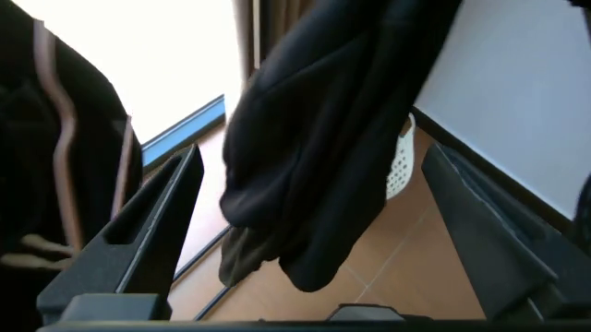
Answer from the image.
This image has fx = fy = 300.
**Which is the more distant of point <331, 295> and point <192, 117>?**
Point <192, 117> is further.

**Camera distance of point <514, 33>, in metres? No need to be exact.**
Around 1.1 m.

**Distance of point <457, 66> from the lens, in metres? No need to be exact.**
Its depth is about 1.3 m.

**Is it point <529, 168> or point <142, 66> that's closer to the camera?**
Point <142, 66> is the nearer one.

**I'd like the distance from the camera to point <211, 47>. [metres] No need to be exact.**
1.2 m.

**How far off is point <211, 47> from point <192, 117>, in metres? No need to be exact.**
Best guess: 0.3 m.

